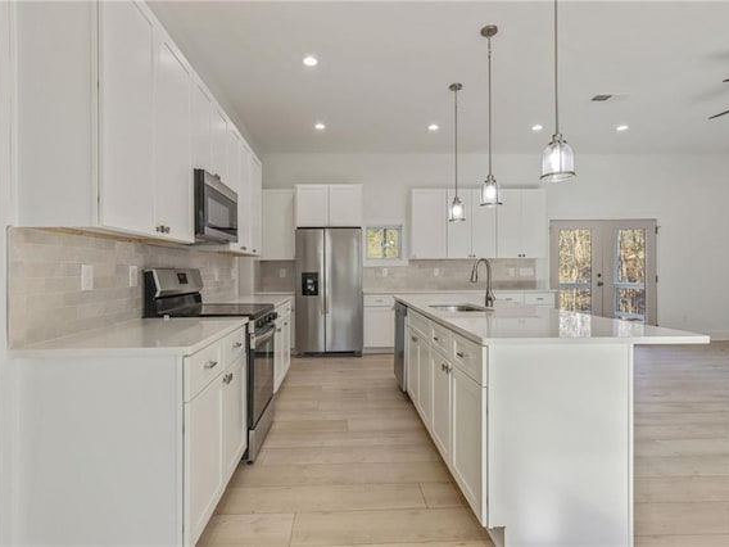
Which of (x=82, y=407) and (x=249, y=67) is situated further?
(x=249, y=67)

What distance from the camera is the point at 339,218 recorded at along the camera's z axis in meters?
5.17

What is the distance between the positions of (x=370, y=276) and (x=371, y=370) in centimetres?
173

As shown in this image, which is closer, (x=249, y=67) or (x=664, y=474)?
(x=664, y=474)

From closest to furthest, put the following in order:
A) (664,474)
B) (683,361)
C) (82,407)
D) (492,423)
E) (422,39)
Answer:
(82,407)
(492,423)
(664,474)
(422,39)
(683,361)

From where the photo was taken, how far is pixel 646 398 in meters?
3.54

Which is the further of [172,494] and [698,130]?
[698,130]

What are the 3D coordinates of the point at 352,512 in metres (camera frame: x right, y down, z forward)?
(-0.06, 1.17, 1.86)

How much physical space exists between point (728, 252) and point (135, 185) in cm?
812

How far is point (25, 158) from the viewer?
1346 mm

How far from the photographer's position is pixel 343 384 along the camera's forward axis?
3.90 metres

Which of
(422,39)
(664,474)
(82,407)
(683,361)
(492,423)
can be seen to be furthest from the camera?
(683,361)

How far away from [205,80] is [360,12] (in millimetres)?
1544

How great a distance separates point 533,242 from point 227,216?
4.49 metres

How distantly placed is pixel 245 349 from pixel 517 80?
3.36 m

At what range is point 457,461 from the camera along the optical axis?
6.23 ft

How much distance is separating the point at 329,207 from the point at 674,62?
12.2 feet

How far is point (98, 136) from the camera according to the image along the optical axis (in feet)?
4.47

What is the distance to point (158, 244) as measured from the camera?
8.30ft

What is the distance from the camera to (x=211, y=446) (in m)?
1.65

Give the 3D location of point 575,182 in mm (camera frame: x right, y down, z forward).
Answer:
(3303, -1421, 6104)

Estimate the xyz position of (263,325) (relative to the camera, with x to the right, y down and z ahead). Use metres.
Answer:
(-0.68, 0.35, 2.56)

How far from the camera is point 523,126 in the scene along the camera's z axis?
15.7ft
